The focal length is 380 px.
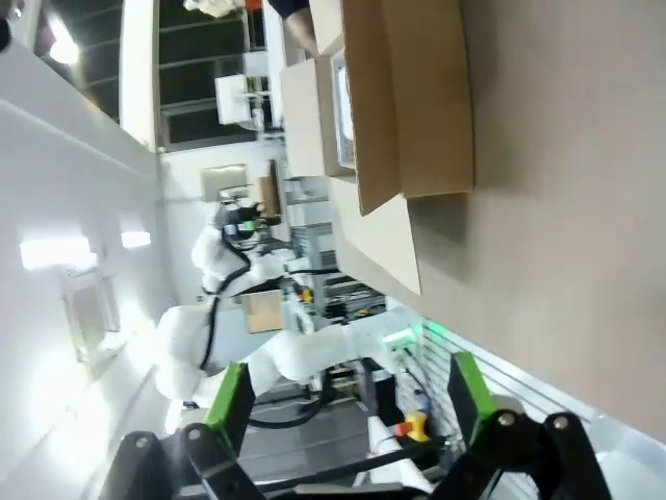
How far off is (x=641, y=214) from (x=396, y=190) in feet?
0.828

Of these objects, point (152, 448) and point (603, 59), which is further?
point (603, 59)

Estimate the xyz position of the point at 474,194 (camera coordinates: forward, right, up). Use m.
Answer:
(0.448, 0.176, 0.079)

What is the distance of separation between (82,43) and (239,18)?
108.77 inches

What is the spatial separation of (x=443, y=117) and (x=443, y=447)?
0.828 metres

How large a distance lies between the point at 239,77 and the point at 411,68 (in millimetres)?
5109

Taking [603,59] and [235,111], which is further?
[235,111]

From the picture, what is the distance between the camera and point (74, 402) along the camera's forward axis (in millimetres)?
2193

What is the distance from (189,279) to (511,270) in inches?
231.15

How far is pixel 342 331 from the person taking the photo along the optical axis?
0.983 m

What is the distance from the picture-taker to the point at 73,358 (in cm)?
234.6

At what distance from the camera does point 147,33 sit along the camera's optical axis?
4.841m

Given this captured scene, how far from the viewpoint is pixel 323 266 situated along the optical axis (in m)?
2.467

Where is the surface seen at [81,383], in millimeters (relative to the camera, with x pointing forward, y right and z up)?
(2361, -1962, -981)

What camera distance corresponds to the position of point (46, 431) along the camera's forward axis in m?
1.745

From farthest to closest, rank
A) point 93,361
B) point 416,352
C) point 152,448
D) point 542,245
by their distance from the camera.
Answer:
1. point 93,361
2. point 416,352
3. point 542,245
4. point 152,448

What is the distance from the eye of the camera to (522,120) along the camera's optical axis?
0.334 m

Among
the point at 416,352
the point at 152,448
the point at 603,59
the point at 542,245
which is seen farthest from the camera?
the point at 416,352

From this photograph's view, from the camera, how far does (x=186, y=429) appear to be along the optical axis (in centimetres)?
11.4

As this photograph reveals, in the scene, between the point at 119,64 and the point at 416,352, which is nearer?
the point at 416,352

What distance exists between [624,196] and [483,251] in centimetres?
22.5

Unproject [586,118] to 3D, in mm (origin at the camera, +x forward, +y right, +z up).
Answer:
(256, 215, 118)

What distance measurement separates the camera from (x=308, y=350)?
0.910m
